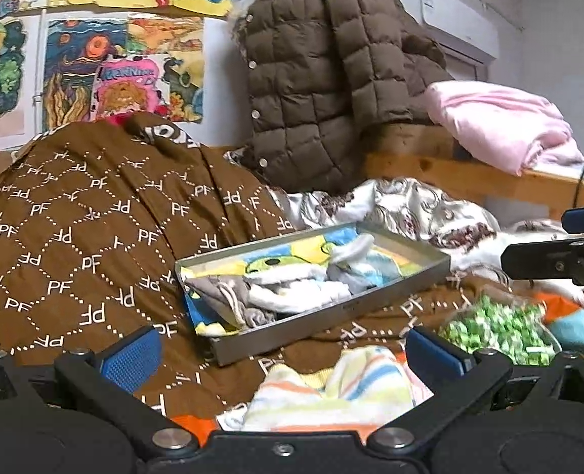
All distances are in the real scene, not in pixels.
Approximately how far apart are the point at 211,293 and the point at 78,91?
0.89m

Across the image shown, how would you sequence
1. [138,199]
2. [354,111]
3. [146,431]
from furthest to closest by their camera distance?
[354,111] → [138,199] → [146,431]

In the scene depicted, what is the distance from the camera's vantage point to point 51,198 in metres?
0.54

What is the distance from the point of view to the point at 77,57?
36.15 inches

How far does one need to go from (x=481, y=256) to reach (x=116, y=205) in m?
0.59

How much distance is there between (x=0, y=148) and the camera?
84.8 centimetres

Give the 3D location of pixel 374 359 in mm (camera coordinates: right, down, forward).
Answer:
(63, 92, 271)

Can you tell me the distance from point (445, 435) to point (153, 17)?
4.257 ft

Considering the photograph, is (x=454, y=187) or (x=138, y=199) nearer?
(x=138, y=199)

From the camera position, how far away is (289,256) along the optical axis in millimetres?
658

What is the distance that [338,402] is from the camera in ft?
0.72

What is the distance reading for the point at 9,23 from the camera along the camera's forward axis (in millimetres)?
757

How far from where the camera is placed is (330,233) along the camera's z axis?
2.362ft

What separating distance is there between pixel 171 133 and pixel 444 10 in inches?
60.46

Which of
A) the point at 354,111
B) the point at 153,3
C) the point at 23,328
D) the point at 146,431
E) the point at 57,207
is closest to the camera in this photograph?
the point at 146,431

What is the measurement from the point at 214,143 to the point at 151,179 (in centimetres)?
60.1

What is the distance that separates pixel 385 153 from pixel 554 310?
1.950 ft

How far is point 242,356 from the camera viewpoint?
1.330 ft

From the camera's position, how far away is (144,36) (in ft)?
3.33

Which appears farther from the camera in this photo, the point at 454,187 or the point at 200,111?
the point at 200,111

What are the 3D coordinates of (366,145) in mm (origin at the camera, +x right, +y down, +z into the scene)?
(187, -227, 918)

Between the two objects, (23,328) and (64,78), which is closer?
(23,328)

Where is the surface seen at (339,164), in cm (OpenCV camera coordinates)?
(11.5, -17.6, 90.7)
